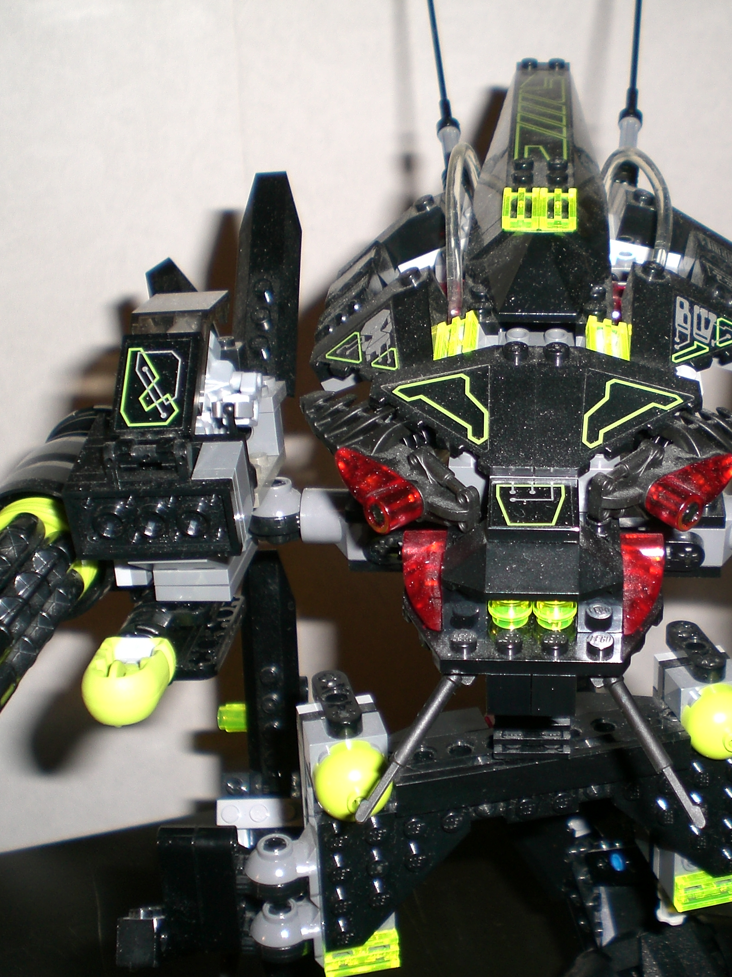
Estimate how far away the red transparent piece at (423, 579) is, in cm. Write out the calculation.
Endpoints: (434, 529), (429, 629)
Actual size ≈ 1.8 cm
Size in the image = √((434 − 429)² + (629 − 529)²) = 100 px
Focal length ≈ 1430 px
Distance = focal length × actual size ÷ size in the image = 1430 × 1.8 ÷ 100 = 25.7 cm
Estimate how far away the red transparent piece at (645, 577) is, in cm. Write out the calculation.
Endpoints: (634, 532), (637, 630)
Actual size ≈ 1.8 cm
Size in the image = √((637 − 634)² + (630 − 532)²) = 98 px
Distance = focal length × actual size ÷ size in the image = 1430 × 1.8 ÷ 98 = 26.3 cm
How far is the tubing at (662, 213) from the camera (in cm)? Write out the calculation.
Endpoints: (604, 162), (669, 247)
Actual size ≈ 2.6 cm
Size in the image = √((669 − 604)² + (247 − 162)²) = 107 px
Distance = focal length × actual size ÷ size in the image = 1430 × 2.6 ÷ 107 = 34.7 cm
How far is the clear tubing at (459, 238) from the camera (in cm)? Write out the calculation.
Endpoints: (466, 144), (447, 319)
Actual size ≈ 3.6 cm
Size in the image = √((466 − 447)² + (319 − 144)²) = 176 px
Distance = focal length × actual size ÷ size in the image = 1430 × 3.6 ÷ 176 = 29.2 cm
